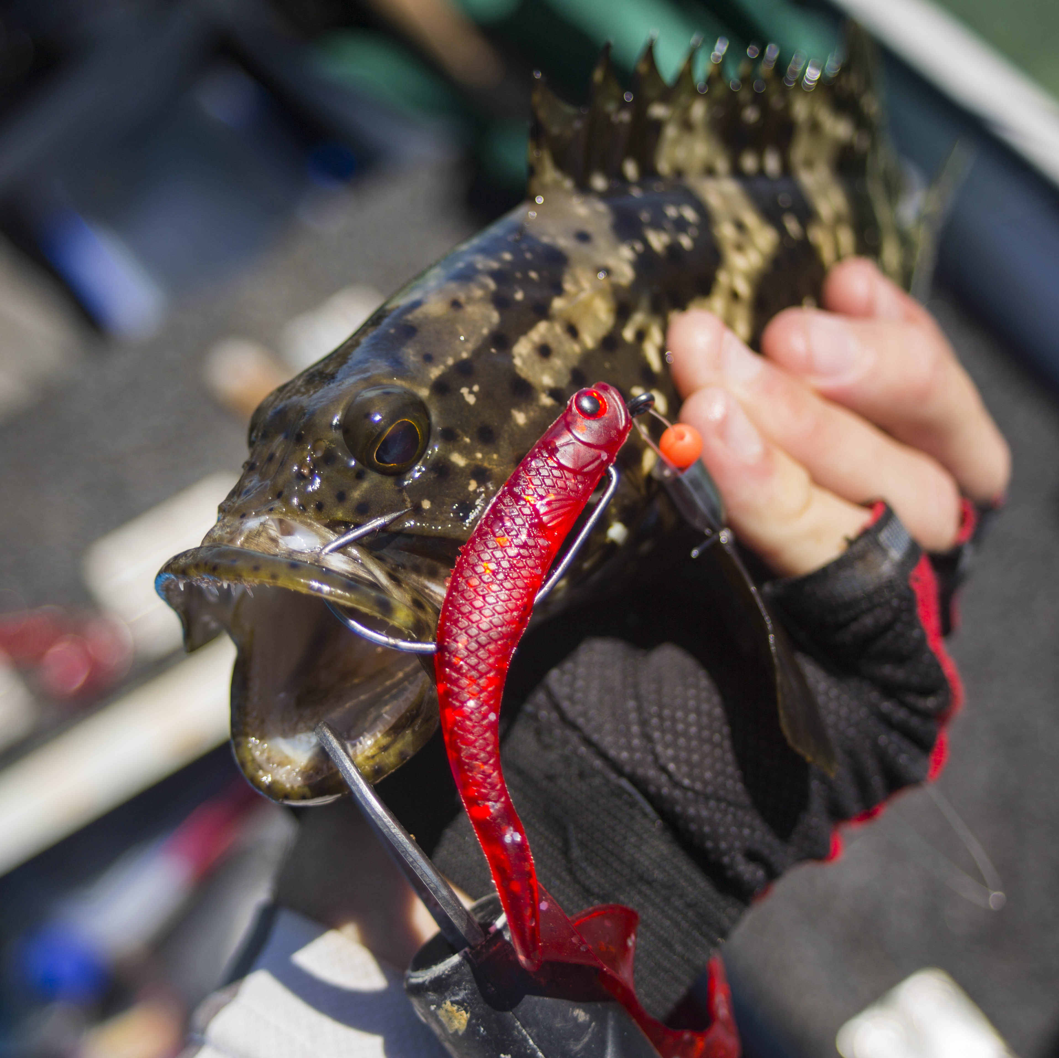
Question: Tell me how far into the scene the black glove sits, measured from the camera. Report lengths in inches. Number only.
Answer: 8.3

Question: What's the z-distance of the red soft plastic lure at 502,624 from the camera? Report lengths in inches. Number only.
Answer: 6.1

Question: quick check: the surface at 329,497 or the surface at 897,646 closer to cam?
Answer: surface at 329,497

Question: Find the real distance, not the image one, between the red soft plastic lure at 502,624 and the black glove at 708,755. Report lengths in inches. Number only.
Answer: 3.0

